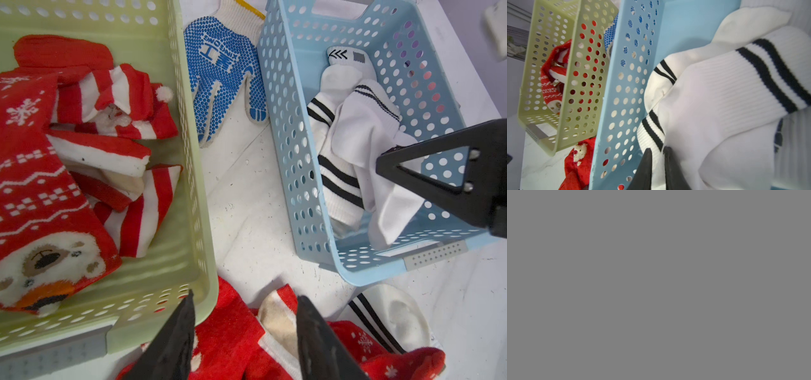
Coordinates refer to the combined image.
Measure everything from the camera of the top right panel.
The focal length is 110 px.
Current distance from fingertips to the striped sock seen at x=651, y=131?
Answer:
Roughly 5.2 centimetres.
